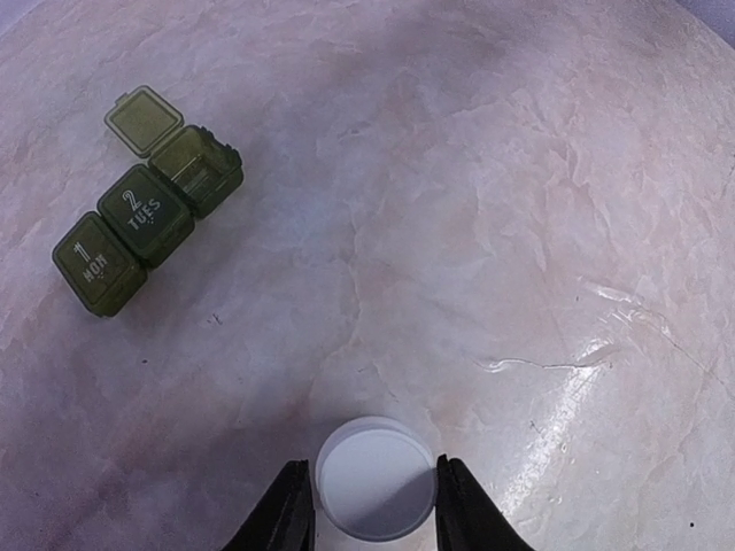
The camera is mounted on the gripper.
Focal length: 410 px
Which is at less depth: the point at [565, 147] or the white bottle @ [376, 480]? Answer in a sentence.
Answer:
The nearer to the camera, of the point at [565, 147] and the white bottle @ [376, 480], is the white bottle @ [376, 480].
